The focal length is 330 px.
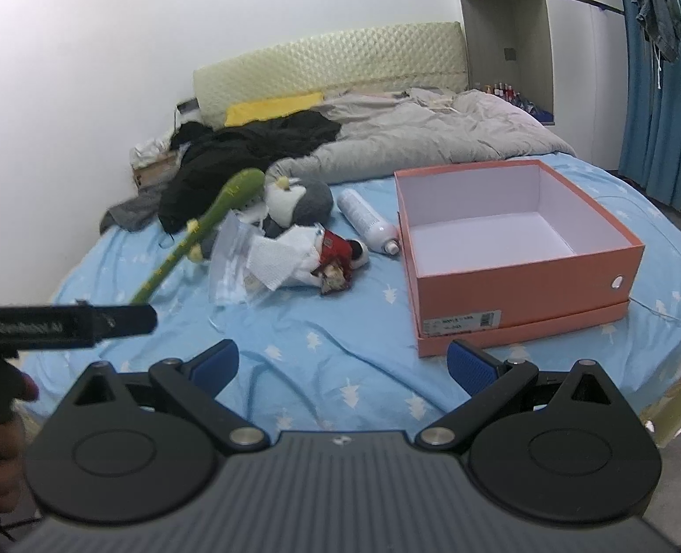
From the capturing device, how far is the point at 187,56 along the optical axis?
1718 mm

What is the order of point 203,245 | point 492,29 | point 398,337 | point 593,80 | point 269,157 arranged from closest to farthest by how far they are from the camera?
1. point 398,337
2. point 203,245
3. point 269,157
4. point 593,80
5. point 492,29

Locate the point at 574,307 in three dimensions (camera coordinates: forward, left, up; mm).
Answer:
(322, -284, -40)

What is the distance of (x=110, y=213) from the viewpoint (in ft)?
3.396

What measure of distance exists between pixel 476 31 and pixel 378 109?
124.0cm

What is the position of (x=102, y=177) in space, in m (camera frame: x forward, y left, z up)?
(1.487, 1.410, 0.567)

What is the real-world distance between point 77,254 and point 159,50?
1542mm

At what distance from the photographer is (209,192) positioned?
81.0cm

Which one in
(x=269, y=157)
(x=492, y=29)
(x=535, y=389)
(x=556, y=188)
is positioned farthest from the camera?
(x=492, y=29)

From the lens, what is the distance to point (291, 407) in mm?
364

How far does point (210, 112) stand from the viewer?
1.898 metres

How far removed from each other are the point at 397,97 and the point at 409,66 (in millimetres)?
477

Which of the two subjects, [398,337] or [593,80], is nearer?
[398,337]

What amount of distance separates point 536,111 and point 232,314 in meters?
2.038

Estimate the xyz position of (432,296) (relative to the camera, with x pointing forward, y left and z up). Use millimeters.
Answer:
(326, -94, -20)

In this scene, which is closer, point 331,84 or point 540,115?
point 540,115

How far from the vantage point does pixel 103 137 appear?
1.449 metres

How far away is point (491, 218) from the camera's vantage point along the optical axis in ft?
1.972

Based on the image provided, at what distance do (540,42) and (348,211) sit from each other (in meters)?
1.853

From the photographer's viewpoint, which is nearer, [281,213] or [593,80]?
[281,213]

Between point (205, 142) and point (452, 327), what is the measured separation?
87.4 cm

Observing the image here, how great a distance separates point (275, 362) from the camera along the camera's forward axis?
399 millimetres

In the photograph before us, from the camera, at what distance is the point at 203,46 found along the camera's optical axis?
5.530 ft
